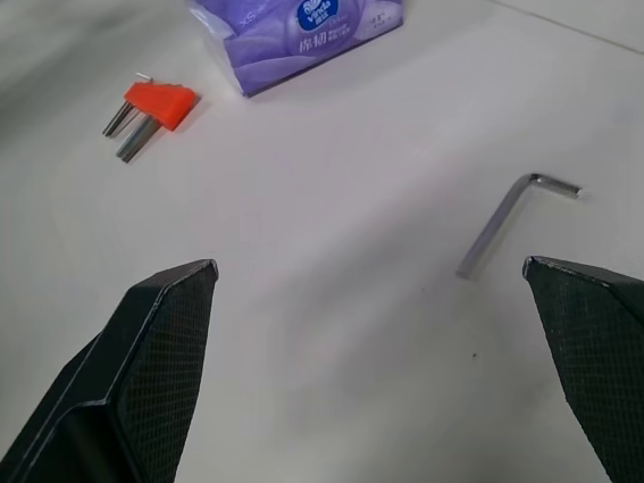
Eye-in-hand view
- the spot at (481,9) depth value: 30.3 cm.
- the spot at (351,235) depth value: 21.4 cm.
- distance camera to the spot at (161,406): 6.9 cm.
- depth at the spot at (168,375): 7.2 cm.
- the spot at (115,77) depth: 33.4 cm.
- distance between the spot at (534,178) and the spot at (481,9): 15.5 cm.
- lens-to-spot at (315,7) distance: 27.5 cm.
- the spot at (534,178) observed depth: 21.2 cm.
